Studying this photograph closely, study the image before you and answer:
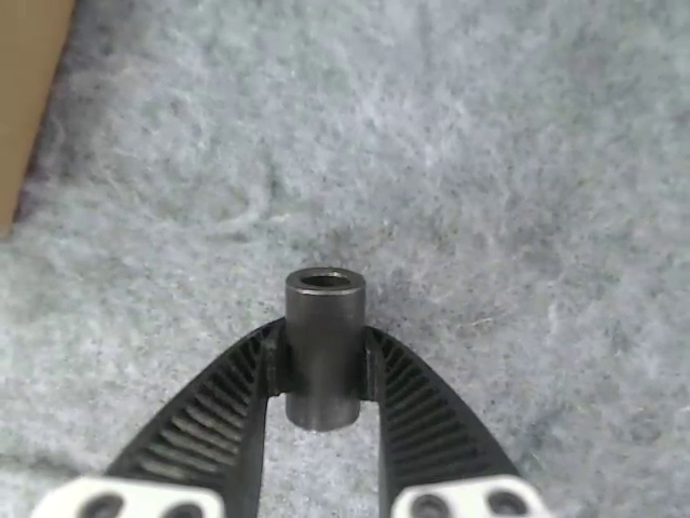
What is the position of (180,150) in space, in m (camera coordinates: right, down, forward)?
(-0.043, -0.027, 0.120)

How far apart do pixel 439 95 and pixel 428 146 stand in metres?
0.012

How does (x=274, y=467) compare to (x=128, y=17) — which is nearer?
(x=128, y=17)

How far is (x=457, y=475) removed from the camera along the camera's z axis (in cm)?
7.9

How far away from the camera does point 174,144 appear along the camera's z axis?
4.71 inches

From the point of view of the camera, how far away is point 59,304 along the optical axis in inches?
5.02

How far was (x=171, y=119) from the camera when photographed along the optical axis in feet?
0.389

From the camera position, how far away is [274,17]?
115 millimetres

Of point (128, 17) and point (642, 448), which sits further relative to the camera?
point (642, 448)

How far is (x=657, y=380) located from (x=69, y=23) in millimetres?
175

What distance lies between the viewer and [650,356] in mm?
133

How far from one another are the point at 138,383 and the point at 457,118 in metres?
0.109

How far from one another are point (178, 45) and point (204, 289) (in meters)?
0.060

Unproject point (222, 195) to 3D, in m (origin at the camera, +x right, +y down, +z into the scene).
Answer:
(-0.034, -0.016, 0.123)

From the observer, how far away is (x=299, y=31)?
11.6cm

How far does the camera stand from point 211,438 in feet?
0.282

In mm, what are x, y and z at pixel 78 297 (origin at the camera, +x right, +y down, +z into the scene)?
(-72, 10, 127)

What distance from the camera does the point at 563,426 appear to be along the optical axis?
0.137m

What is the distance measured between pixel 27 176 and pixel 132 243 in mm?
29

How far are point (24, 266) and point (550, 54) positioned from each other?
14.2 centimetres
